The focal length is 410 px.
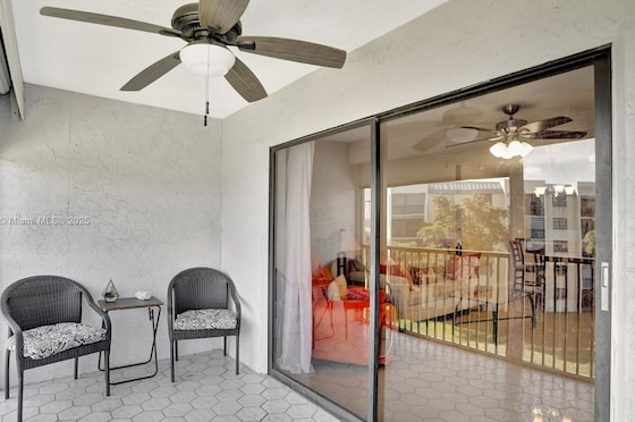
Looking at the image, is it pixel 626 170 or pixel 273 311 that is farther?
pixel 273 311

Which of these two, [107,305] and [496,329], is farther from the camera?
[107,305]

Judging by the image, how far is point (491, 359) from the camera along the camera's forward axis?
6.77ft

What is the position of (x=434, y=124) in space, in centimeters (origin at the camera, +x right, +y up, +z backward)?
(65, 48, -230)

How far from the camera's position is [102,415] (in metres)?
2.78

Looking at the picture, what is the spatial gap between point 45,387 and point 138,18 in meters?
2.93

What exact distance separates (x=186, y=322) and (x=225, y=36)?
2449mm

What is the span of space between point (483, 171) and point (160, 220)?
315 centimetres

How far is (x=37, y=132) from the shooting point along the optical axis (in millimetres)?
3420

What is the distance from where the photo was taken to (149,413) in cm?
283

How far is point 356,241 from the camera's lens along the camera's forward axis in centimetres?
278

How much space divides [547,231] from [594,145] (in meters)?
0.40

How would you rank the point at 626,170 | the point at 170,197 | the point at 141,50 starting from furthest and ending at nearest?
the point at 170,197, the point at 141,50, the point at 626,170

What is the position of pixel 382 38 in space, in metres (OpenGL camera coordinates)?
(0.39, 1.05, -2.53)

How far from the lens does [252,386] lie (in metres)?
3.37

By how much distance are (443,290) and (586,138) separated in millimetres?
1015

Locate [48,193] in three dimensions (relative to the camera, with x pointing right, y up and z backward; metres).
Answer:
(-2.32, 0.15, -3.46)

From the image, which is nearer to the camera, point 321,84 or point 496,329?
point 496,329

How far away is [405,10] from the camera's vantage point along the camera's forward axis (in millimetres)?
2252

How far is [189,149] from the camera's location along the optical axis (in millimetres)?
4255

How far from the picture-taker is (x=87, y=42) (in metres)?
2.64

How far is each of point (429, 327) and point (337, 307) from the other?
2.76 feet

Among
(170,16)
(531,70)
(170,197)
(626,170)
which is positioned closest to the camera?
(626,170)
